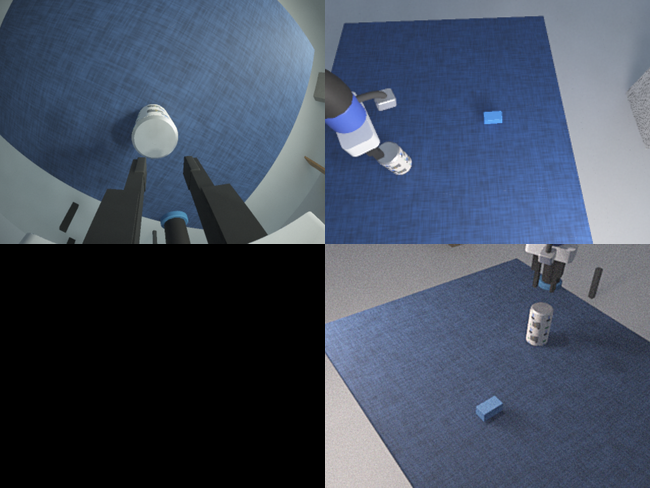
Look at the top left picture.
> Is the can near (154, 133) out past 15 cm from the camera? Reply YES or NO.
YES
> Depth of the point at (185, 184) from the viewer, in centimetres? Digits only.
37.1
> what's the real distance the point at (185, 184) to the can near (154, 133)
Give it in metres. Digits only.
0.245
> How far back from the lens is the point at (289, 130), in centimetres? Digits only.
37.0
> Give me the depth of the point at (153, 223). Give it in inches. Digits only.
60.9
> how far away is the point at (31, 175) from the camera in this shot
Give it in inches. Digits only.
49.0
